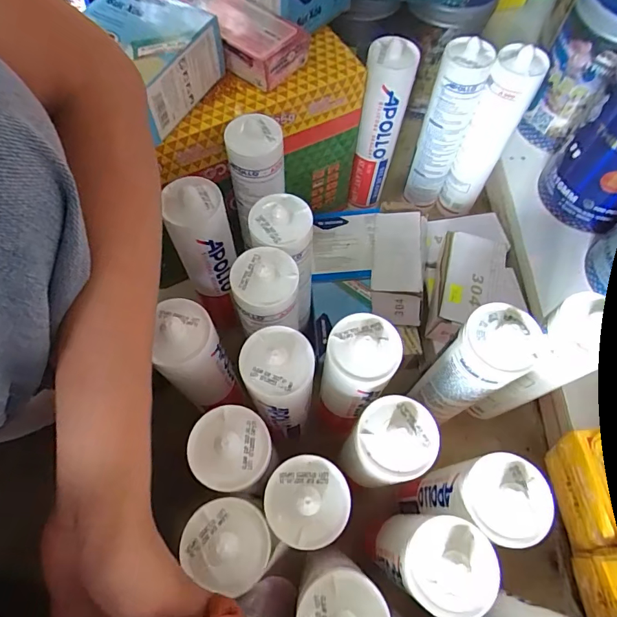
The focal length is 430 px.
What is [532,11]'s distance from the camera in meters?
0.64

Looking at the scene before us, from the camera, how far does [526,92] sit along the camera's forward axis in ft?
1.34

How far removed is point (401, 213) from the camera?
462 mm

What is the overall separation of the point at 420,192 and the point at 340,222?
0.12 metres

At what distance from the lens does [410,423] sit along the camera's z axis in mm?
260

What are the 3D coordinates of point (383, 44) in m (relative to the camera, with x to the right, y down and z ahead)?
(0.071, -0.249, 0.403)

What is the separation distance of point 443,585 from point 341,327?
154 mm

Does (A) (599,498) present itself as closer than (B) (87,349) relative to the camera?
No

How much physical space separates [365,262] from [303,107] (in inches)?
7.08

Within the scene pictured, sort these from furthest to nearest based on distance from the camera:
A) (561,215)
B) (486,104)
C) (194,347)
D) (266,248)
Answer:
(561,215) > (486,104) > (266,248) > (194,347)

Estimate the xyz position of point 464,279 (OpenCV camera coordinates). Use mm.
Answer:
(156, -29, 428)

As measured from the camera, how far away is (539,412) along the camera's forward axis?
1.490ft

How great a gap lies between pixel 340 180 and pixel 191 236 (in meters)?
0.26

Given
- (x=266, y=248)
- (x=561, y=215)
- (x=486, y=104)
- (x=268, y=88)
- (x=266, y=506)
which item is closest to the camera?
(x=266, y=506)

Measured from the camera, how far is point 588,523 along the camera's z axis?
1.069 feet

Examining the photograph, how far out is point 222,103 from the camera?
37.8 cm

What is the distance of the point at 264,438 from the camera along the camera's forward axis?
25.6 cm

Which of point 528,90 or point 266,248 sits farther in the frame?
point 528,90

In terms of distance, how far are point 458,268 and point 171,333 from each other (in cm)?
29.4

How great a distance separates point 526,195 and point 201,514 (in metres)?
0.51

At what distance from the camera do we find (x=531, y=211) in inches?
20.54

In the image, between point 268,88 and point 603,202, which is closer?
point 268,88

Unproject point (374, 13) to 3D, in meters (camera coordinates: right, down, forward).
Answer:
(0.082, -0.365, 0.528)
